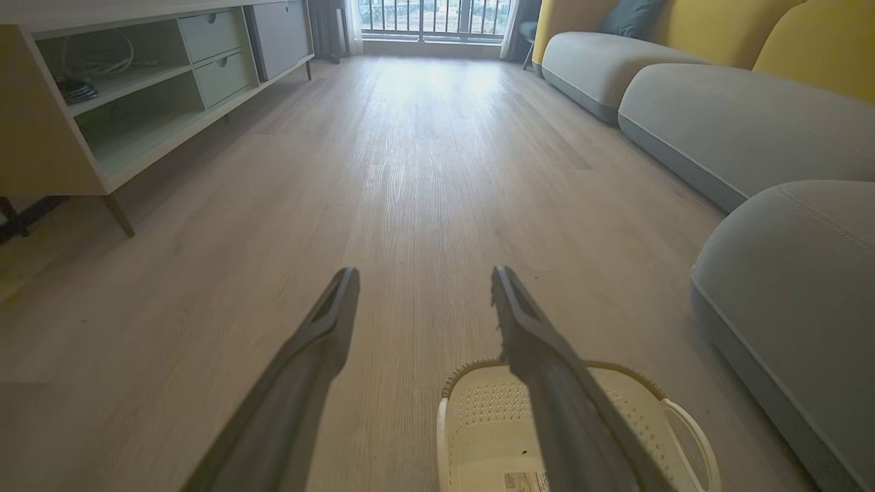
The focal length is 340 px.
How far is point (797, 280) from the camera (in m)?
0.464
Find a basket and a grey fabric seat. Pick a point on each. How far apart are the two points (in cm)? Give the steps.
Basket: pixel (490, 460), depth ≈ 48.8 cm
Grey fabric seat: pixel (782, 291), depth ≈ 48.5 cm
Gap in the image plane ≈ 51.1 cm
Depth gap = 48.8 - 48.5 = 0.3 cm
Straight-line distance = √(gap in the image plane² + depth gap²) = √(51.1² + 0.3²) = 51.1 cm
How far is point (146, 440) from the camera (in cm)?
50.7
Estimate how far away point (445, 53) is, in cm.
333.1
